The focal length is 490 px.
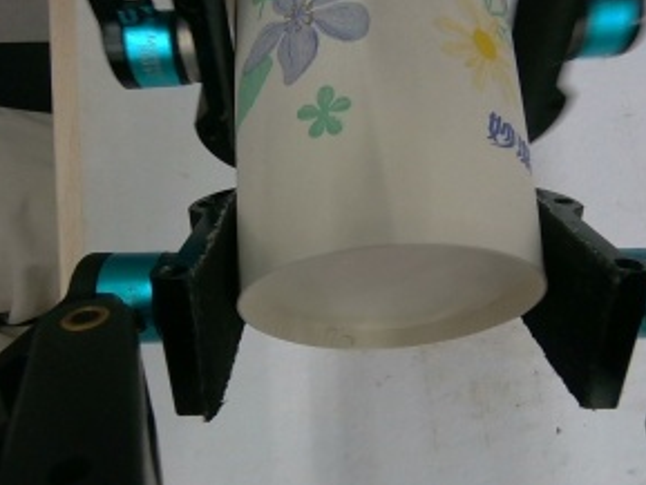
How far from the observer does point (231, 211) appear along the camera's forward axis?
0.09 metres

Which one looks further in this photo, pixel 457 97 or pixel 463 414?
pixel 463 414

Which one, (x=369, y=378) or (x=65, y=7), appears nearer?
(x=369, y=378)

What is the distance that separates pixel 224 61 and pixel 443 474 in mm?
186

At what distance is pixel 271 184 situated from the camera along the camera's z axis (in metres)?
0.07

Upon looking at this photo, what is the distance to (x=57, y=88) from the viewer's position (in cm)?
22.9

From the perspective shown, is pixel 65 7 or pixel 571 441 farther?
pixel 65 7

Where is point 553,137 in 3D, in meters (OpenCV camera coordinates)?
(0.113, -0.051, 0.234)

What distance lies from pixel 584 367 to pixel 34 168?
36.2cm

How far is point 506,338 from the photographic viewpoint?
8.49 inches

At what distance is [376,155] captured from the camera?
68 millimetres

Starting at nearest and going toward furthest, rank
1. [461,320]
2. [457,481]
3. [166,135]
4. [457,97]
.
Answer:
[457,97], [461,320], [457,481], [166,135]

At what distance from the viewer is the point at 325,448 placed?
0.20 m

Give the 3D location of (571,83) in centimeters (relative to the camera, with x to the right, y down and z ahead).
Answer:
(12.4, -8.0, 23.9)

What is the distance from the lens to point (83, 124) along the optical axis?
22.5 centimetres

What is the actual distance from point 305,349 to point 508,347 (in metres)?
0.09

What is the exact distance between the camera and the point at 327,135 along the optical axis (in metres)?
0.07

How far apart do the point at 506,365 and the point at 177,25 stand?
190mm

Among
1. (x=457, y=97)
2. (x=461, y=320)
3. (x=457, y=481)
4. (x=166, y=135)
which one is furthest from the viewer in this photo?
(x=166, y=135)

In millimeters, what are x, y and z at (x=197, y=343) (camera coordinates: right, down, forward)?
(-19, 16, 75)

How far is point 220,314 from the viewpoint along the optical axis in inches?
3.27

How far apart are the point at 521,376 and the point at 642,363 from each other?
2.30 inches

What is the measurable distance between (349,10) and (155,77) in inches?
2.00
